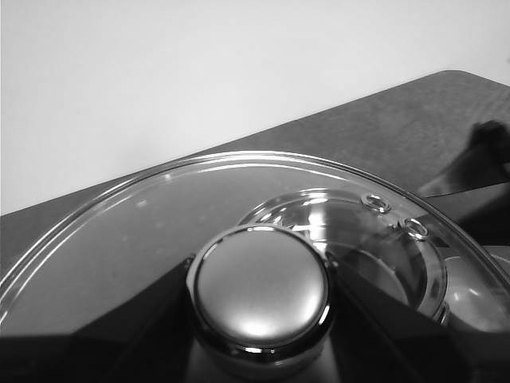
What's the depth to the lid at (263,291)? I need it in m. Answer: 0.095
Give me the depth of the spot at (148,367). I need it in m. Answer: 0.083
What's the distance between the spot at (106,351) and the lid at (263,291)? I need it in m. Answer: 0.041
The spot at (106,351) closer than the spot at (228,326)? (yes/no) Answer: Yes
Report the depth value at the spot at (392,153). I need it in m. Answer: 0.776
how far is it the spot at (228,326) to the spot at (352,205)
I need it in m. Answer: 0.119
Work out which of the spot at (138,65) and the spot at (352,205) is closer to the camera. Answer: spot at (352,205)
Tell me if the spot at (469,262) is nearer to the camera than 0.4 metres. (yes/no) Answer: Yes
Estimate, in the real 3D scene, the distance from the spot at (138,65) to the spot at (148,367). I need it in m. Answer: 0.740
